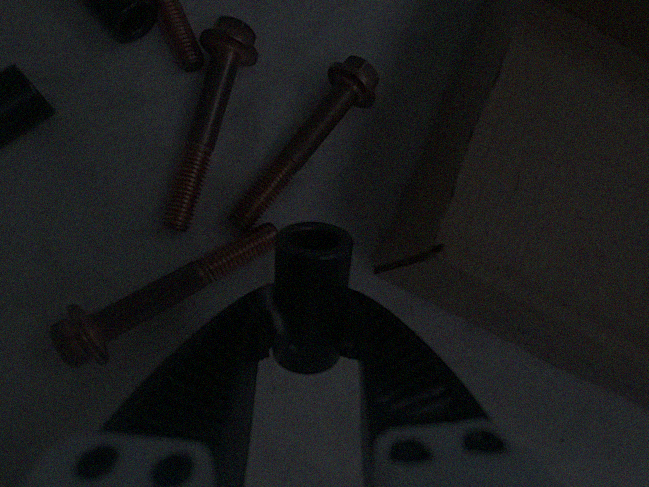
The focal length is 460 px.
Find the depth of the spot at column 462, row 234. From the look of it, the spot at column 462, row 234 is 8.0 in from the camera.
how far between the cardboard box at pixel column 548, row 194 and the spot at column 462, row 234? The segment joining the cardboard box at pixel column 548, row 194 and the spot at column 462, row 234 has a length of 2.0 in.
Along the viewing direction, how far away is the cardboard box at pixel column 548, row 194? The cardboard box at pixel column 548, row 194 lies at roughly 8.6 in from the camera.
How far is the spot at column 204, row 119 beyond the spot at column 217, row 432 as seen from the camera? Subtracting the depth of the spot at column 217, row 432 from that of the spot at column 204, row 119 gives 3.7 in.
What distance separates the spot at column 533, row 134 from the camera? The depth of the spot at column 533, row 134 is 8.7 in.
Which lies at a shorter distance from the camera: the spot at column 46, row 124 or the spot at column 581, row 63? Comparing the spot at column 46, row 124 and the spot at column 581, row 63, the smaller distance from the camera belongs to the spot at column 46, row 124.
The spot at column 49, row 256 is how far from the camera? The camera is separated from the spot at column 49, row 256 by 6.5 in.
